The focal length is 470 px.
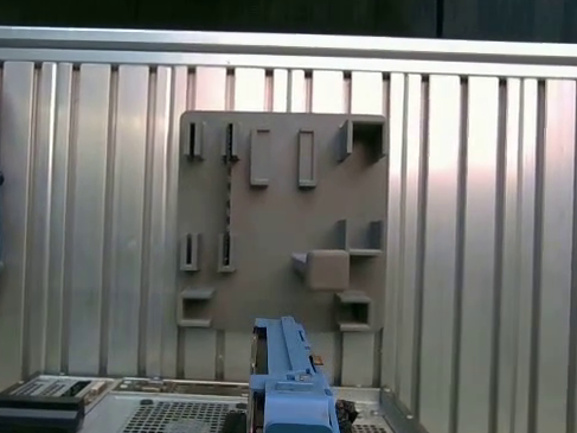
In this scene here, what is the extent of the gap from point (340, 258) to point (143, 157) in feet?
0.81

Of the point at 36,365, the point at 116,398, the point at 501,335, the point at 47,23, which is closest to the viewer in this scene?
the point at 116,398

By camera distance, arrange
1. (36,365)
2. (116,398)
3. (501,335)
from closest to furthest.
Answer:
(116,398)
(36,365)
(501,335)

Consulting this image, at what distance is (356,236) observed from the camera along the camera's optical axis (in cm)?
46.5

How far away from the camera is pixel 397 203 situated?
0.48 metres

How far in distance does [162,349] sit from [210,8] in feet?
3.68

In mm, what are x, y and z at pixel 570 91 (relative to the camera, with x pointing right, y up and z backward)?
(288, 127, -500)

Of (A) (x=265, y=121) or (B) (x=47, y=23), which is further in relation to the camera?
(B) (x=47, y=23)

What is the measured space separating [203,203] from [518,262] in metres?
0.33

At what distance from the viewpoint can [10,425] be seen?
0.30 m

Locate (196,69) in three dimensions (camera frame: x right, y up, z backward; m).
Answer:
(-0.094, 0.149, -0.478)

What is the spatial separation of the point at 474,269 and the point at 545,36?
117.1cm

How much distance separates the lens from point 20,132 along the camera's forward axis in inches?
18.24

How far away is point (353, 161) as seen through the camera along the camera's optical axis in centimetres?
47.4

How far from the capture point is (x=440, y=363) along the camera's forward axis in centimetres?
47.7

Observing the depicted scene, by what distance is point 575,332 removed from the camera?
48.7 centimetres

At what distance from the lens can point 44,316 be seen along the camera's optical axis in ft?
1.49

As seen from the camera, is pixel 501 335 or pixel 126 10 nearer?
pixel 501 335

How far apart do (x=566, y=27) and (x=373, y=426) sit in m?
1.40

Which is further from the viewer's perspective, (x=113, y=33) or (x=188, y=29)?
(x=188, y=29)

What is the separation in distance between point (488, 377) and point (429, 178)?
21.1 cm

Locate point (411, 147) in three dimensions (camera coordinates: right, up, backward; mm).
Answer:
(124, 69, -488)

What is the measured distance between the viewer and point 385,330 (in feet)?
1.56
